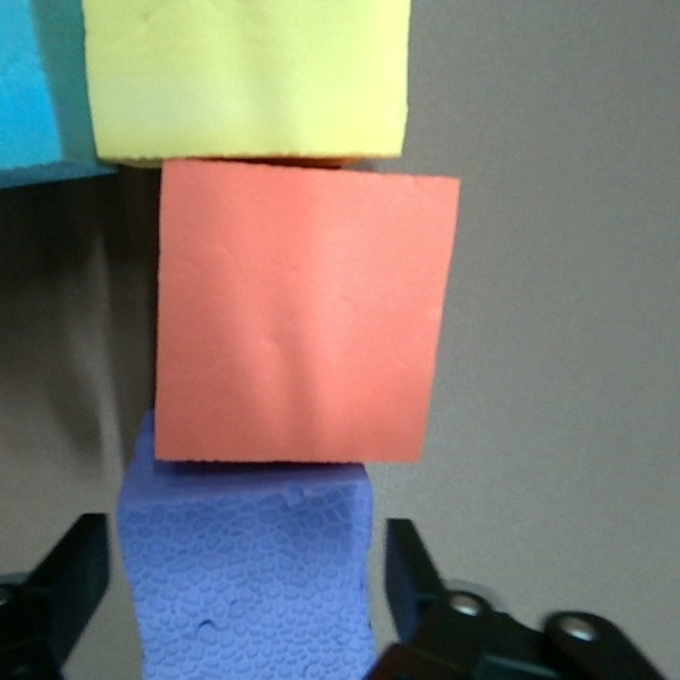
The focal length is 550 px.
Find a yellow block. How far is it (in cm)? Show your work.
Location: (250, 78)
Edges: (88, 82), (407, 82)
Apparent size = 407 - 88 = 319 px
Real size ~ 5.8 cm
Depth = focal length * real size / apparent size = 550 * 5.8 / 319 = 10.0 cm
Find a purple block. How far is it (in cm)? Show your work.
Location: (247, 574)
Edges: (121, 547), (369, 547)
Apparent size = 369 - 121 = 248 px
Real size ~ 5.6 cm
Depth = focal length * real size / apparent size = 550 * 5.6 / 248 = 12.4 cm
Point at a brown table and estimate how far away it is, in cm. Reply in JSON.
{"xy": [577, 284], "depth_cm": 17.8}
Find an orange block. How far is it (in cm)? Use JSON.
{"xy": [308, 313], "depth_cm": 10.8}
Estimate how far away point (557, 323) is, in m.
0.18
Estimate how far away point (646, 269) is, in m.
0.18
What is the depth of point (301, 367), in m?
0.11
